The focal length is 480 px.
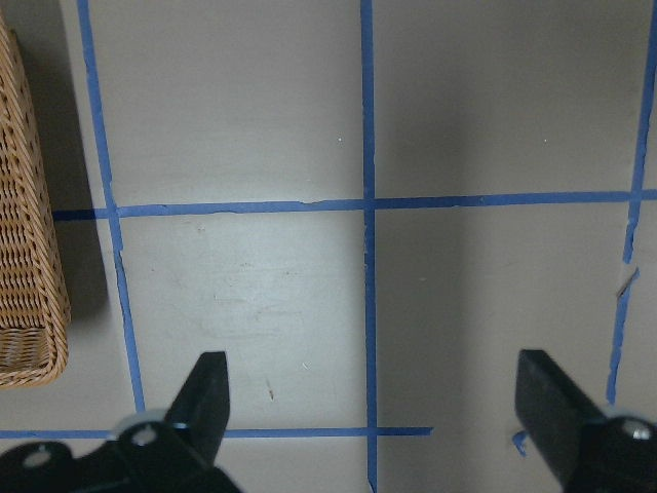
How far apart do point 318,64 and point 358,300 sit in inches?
8.52

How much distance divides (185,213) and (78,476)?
36.8 centimetres

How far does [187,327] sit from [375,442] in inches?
8.61

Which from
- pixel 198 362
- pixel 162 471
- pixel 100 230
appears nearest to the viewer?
pixel 162 471

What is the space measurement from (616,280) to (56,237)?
20.68 inches

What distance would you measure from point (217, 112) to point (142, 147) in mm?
76

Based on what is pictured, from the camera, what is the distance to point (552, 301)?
17.51 inches

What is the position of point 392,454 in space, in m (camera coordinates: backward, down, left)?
(-0.478, 0.207, -0.062)

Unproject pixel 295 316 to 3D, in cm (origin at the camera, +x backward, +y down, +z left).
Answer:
(-45.7, 6.6, 3.5)

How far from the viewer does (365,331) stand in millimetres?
458

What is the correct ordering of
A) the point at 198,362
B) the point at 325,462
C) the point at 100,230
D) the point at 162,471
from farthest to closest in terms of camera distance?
the point at 325,462
the point at 100,230
the point at 198,362
the point at 162,471

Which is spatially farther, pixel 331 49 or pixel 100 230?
pixel 100 230

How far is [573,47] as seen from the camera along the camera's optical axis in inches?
16.04

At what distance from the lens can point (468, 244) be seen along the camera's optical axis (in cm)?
43.9

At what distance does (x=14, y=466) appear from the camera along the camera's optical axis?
0.088m

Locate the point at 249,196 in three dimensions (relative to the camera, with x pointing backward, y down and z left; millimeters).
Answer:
(-437, -48, 75)

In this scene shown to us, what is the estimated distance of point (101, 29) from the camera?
413 mm

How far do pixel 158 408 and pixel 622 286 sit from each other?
465mm

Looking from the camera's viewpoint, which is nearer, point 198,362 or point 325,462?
point 198,362

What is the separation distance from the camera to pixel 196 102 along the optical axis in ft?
1.390

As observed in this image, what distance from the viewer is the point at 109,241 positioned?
0.449 m

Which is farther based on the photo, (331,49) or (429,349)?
(429,349)

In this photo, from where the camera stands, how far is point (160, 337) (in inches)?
18.31
